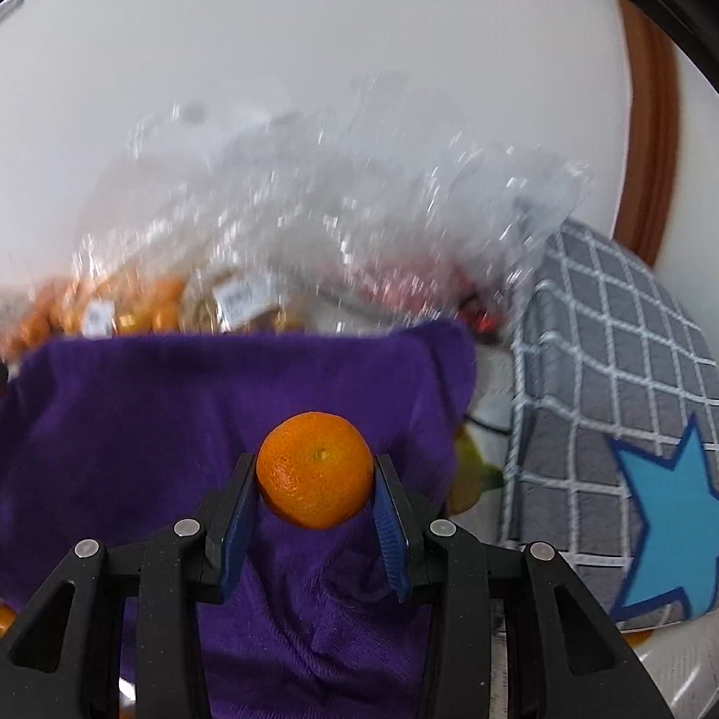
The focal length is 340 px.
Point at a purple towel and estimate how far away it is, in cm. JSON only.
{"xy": [107, 440], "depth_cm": 20.4}
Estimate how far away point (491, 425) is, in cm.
19.5
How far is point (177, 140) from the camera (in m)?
0.265
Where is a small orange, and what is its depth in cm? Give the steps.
Pixel: (312, 463)
Opposite edges: (263, 496), (366, 445)
Apparent span = √((366 − 263)² + (496 − 445)²) = 115 px
True span ≈ 3.8 cm
Depth = focal length × true span ÷ apparent span = 340 × 3.8 ÷ 115 = 11.2 cm
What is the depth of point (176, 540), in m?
0.069
